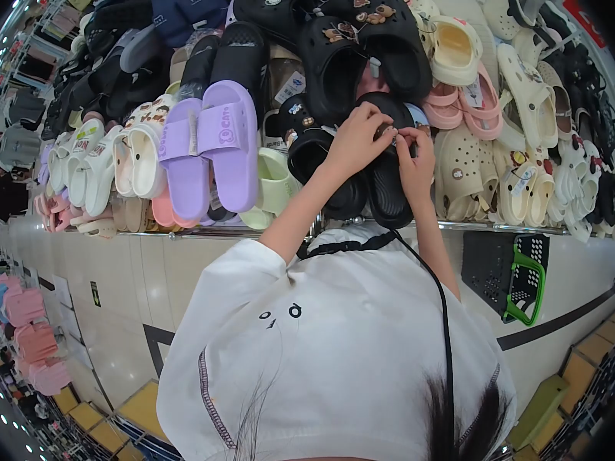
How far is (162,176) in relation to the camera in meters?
0.441

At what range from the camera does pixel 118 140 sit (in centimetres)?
38.0

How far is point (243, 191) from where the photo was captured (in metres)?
0.427

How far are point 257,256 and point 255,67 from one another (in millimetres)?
361

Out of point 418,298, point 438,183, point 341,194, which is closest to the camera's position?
point 418,298

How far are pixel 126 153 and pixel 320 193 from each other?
55.4 cm

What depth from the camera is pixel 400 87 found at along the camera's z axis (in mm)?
349

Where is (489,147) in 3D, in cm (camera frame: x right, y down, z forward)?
(47.0, -20.9, 44.2)

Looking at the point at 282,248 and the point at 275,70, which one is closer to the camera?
the point at 282,248

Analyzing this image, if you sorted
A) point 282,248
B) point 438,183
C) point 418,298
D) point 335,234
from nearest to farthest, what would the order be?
1. point 418,298
2. point 282,248
3. point 335,234
4. point 438,183

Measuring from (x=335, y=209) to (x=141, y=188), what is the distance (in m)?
0.435

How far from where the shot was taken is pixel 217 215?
609 mm

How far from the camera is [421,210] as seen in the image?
0.343 metres

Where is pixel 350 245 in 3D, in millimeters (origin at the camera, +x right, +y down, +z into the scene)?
(76, 27, 408)

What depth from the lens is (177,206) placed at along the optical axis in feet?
1.450

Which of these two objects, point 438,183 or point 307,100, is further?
point 438,183

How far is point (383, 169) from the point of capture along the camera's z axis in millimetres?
397

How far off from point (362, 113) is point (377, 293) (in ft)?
0.835

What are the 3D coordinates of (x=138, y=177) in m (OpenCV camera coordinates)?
(-0.393, -0.127, 0.441)

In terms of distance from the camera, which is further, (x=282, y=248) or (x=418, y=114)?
(x=418, y=114)

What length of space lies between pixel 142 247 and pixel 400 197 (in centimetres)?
181.5

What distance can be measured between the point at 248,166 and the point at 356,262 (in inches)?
9.78

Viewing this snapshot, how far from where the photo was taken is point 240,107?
358 mm
